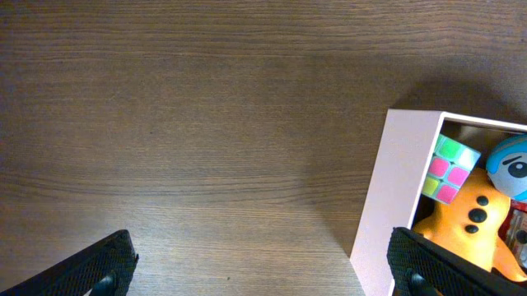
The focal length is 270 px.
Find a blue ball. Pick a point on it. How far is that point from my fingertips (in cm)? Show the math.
Where the fingertips would meet: at (261, 243), depth ≈ 9.5 cm
Blue ball: at (507, 159), depth ≈ 22.8 cm
Forward = object depth - fingertip depth = 22.8 - 9.5 = 13.3 cm
Right of the fingertips ≈ 21.0 cm
Down from the fingertips ≈ -2.5 cm
Total distance = √(forward² + right² + down²) = √(13.3² + 21.0² + (-2.5)²) = 25.0 cm
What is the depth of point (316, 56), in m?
0.291
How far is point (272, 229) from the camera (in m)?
0.326
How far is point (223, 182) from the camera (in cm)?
32.1
